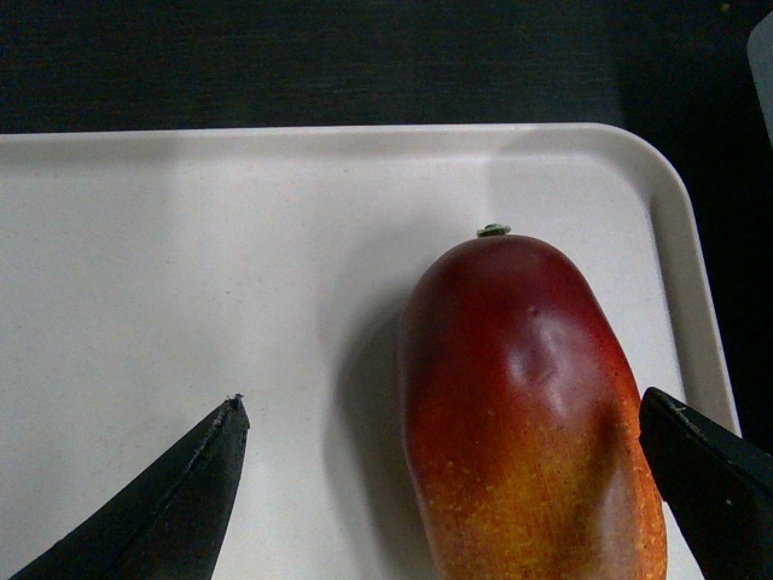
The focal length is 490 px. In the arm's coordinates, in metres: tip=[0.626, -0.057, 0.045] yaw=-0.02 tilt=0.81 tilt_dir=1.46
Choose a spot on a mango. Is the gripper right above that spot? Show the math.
Mango: pixel (532, 424)
Spot straight below the gripper: (433, 414)
Gap right in the picture ≈ 0.020 m
Gap up in the picture ≈ -0.004 m
Picture right, in the arm's axes = (cos(yaw), sin(yaw)) = (cos(-0.02), sin(-0.02)) = (1.000, -0.020)
Picture up, in the arm's axes = (-sin(yaw), cos(yaw)) = (0.020, 1.000)
Move = gap right × picture right + gap up × picture up = 0.020 × (1.000, -0.020) + (-0.004) × (0.020, 1.000) = (0.020, -0.004) m
Goal = tip + move = (0.626, -0.057) + (0.020, -0.004) = (0.646, -0.061) m
Distance to move = √(0.020² + (-0.004)²) = 0.02040 m
Lined up (within 0.02 m)? 0.02040 ≥ 0.02, so no
